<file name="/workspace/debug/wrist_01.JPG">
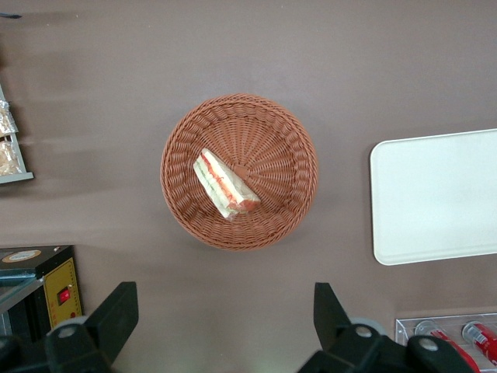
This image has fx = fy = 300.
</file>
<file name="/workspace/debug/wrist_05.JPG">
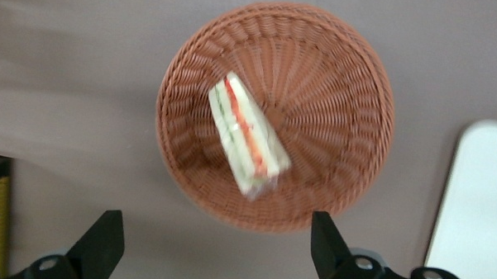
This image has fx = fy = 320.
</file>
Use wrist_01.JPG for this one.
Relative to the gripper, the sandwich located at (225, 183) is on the left.
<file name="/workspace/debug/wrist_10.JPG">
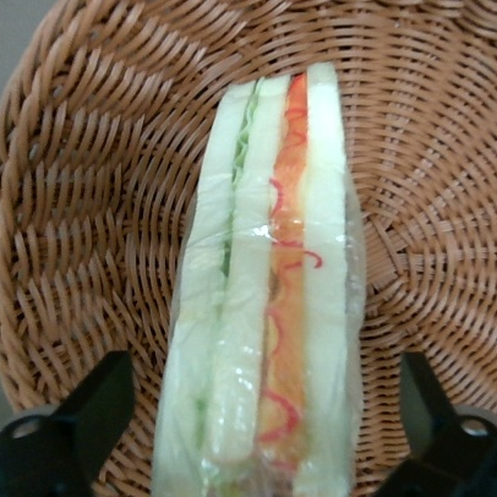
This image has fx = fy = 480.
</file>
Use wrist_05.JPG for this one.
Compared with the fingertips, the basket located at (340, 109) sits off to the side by 14.4cm to the right.
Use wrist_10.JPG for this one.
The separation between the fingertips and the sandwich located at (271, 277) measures 4.4cm.
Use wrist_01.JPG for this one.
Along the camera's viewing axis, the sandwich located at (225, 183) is 51.9cm out.
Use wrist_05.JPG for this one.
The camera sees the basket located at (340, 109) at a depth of 43.0cm.
